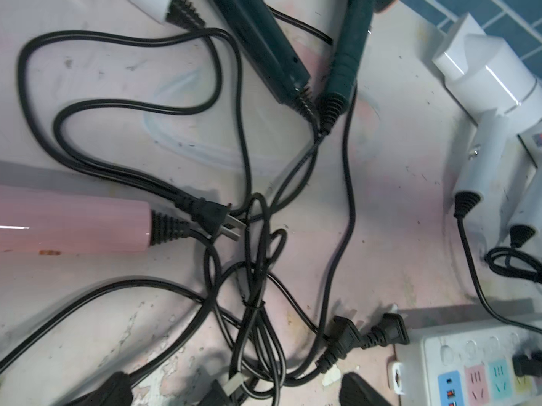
**If I'm looking into the lens and want the plug at (218, 400) moved next to the power strip at (454, 381), do I move it to my left or right?**
left

**If your gaze crosses the photo side to side and lands on the plug at (218, 400) later than the power strip at (454, 381), which edge is it heading toward, left or right?**
left

